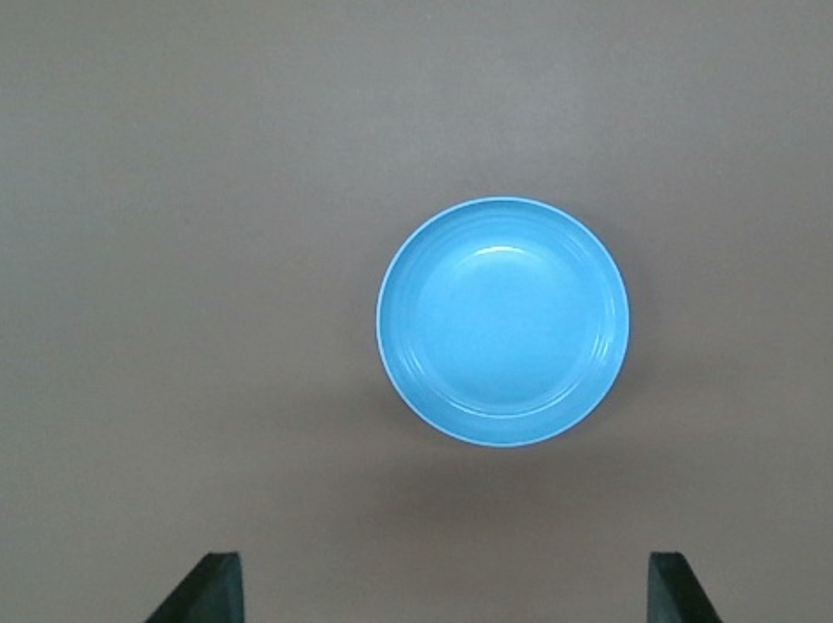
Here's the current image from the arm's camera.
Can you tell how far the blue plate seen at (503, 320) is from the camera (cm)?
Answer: Approximately 55.6cm
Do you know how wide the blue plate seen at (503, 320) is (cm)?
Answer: Approximately 19.7cm
